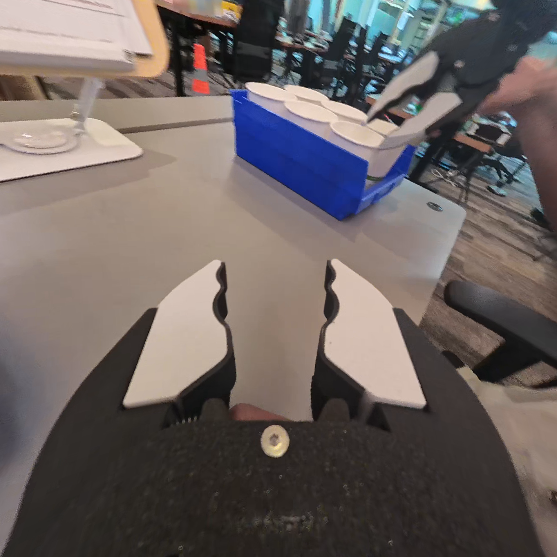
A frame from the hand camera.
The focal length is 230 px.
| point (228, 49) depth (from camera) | 247.6 centimetres. |
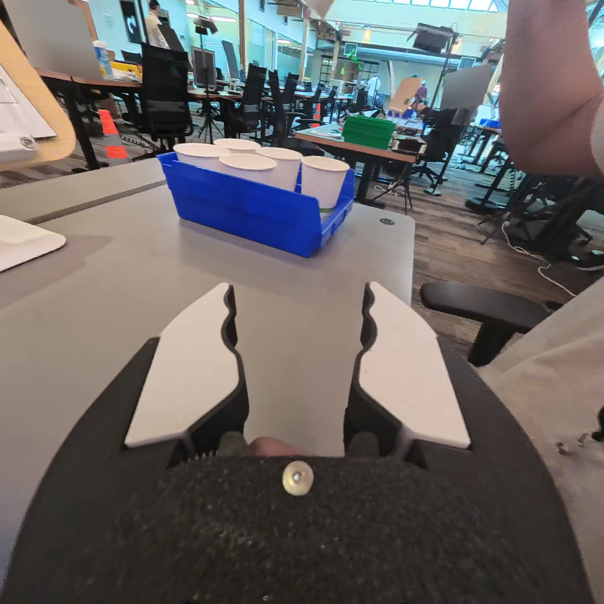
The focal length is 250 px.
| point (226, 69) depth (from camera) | 447.9 centimetres. |
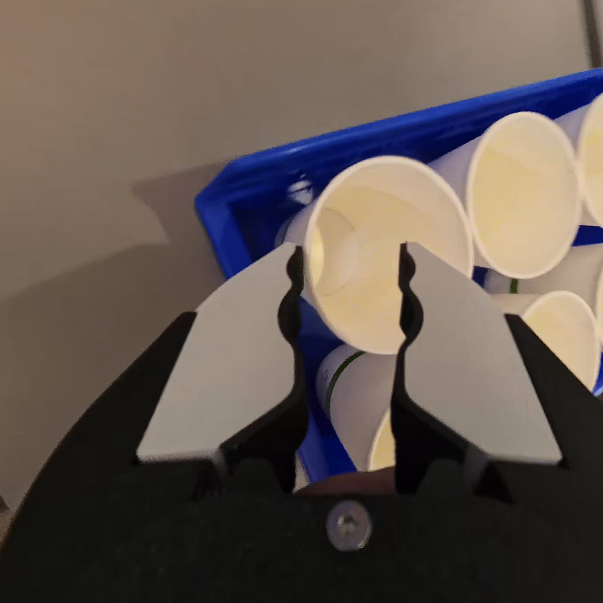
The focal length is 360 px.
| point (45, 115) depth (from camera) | 20.9 centimetres. |
